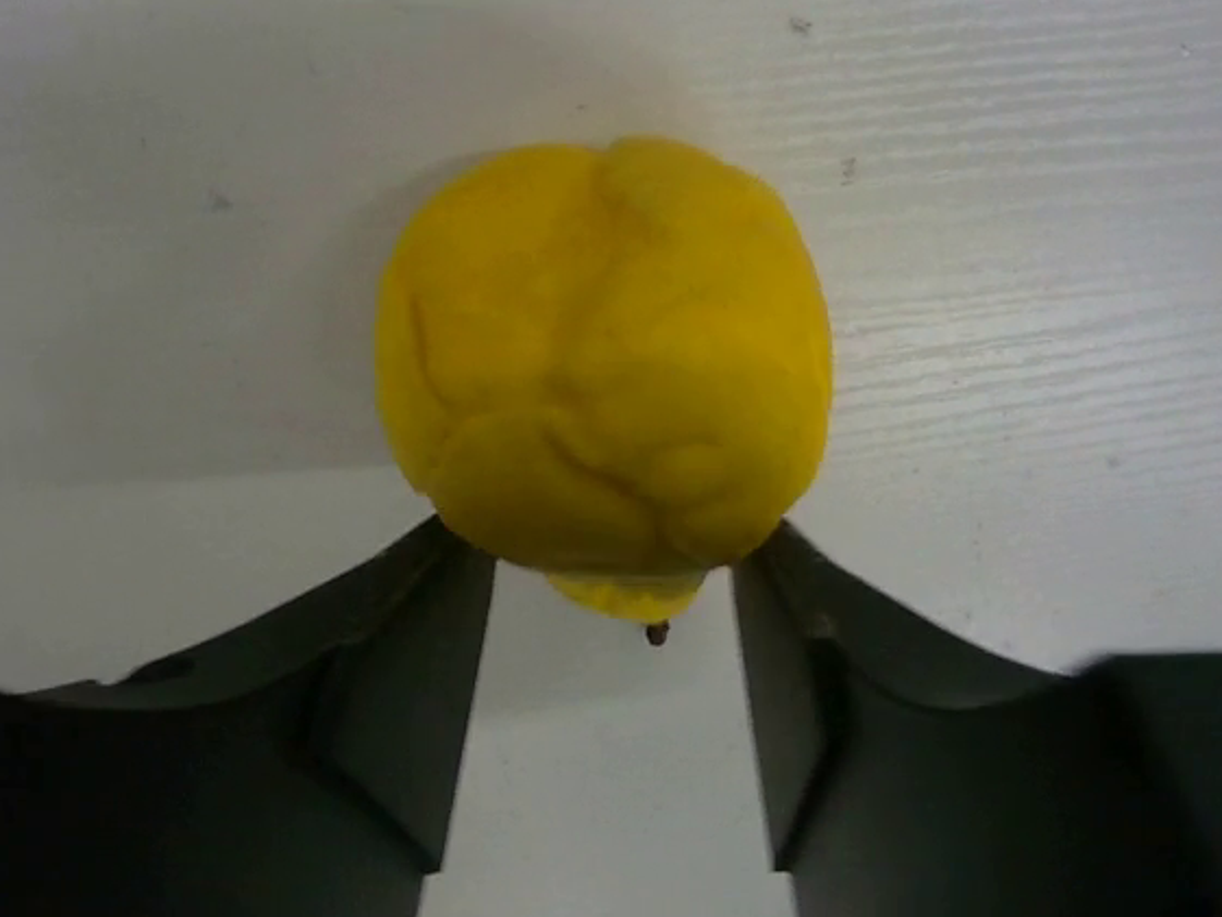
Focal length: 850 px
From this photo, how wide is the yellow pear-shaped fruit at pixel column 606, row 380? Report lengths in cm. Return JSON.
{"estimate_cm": 6.4}
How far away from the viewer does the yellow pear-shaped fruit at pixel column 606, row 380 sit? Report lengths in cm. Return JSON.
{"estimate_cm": 10.0}
